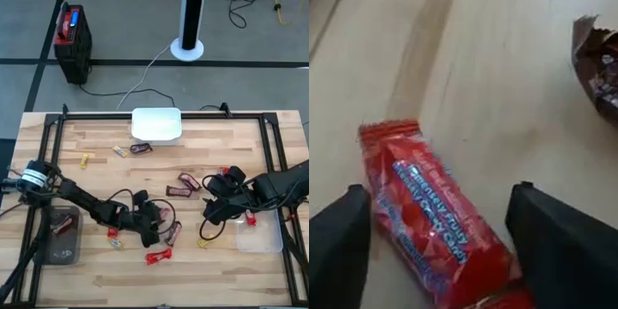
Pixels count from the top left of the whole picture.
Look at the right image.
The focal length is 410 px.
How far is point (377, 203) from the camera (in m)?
0.108
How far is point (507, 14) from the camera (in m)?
0.147
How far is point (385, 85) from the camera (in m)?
0.136
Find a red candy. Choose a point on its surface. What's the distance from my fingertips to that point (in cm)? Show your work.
Where the fingertips would meet: at (443, 202), depth ≈ 11.0 cm
Red candy: at (434, 231), depth ≈ 9.5 cm
Forward = object depth − fingertip depth = 9.5 − 11.0 = -1.5 cm
Right of the fingertips ≈ -0.3 cm
Down from the fingertips ≈ 0.4 cm
Distance = √(forward² + right² + down²) = √((-1.5)² + (-0.3)² + 0.4²) = 1.6 cm
